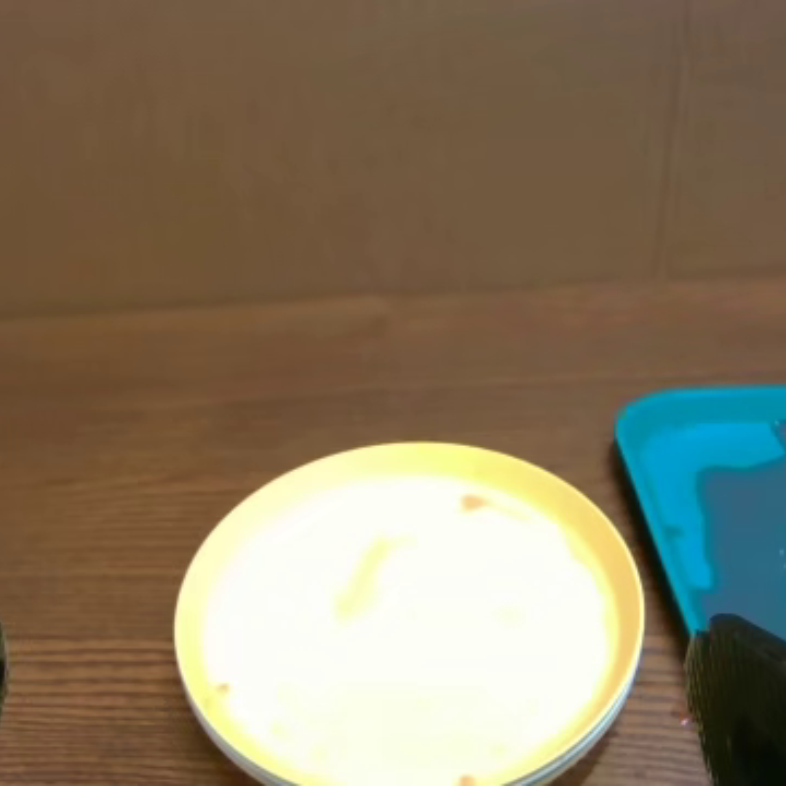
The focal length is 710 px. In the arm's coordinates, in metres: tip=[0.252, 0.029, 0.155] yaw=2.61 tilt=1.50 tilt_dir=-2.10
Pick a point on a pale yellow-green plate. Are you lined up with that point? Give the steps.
Pale yellow-green plate: at (407, 459)
Where the gripper would land if it went straight down: below the picture
Error right in the picture: about 0.016 m
Error up in the picture: about 0.233 m
Picture right, in the arm's axes = (cos(yaw), sin(yaw)) = (cos(2.61), sin(2.61)) = (-0.862, 0.507)
Picture up, in the arm's axes = (-sin(yaw), cos(yaw)) = (-0.507, -0.862)
Move = error right * picture right + error up * picture up = 0.016 * (-0.862, 0.507) + 0.233 * (-0.507, -0.862) = (-0.132, -0.193) m
Goal = tip + move = (0.252, 0.029) + (-0.132, -0.193) = (0.120, -0.164) m
Distance to move = sqrt((-0.132)^2 + (-0.193)^2) = 0.234 m
Lined up (within 0.02 m)? 0.234 >= 0.02, so no
